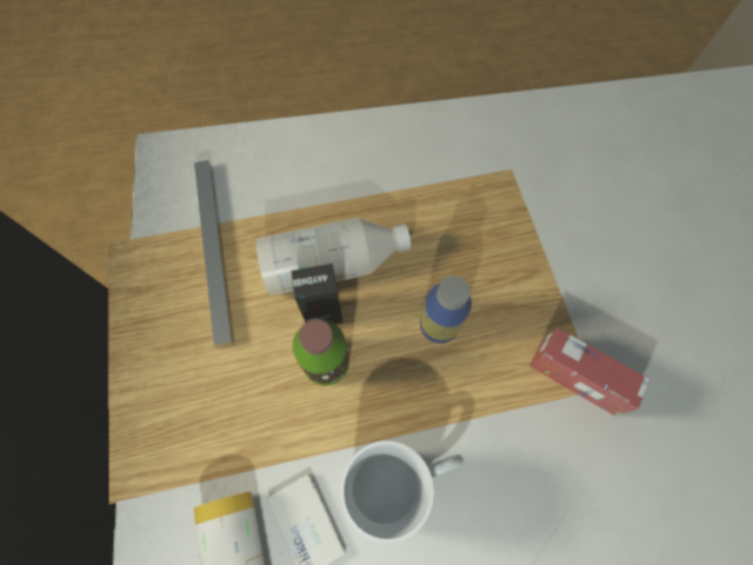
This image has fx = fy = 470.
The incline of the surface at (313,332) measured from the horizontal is 0°.
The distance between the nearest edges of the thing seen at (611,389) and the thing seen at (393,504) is 13 cm.
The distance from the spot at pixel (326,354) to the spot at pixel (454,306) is 13 cm.
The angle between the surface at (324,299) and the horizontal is 90°.
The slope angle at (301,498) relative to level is 0°.
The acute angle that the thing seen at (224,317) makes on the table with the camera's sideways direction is 77°.
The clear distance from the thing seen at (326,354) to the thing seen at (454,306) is 9 cm.
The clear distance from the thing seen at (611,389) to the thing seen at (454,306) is 9 cm.
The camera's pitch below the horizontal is 67°.
